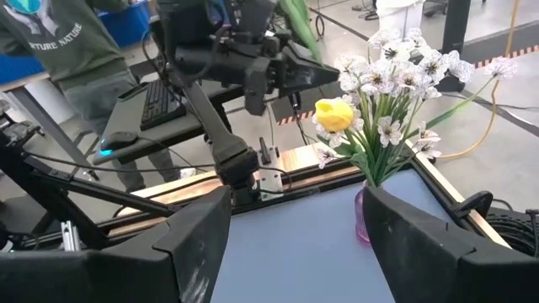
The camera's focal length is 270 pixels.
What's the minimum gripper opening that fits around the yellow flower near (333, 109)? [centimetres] I'd estimate 3.8 cm.
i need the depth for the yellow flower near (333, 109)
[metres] About 0.275 m.
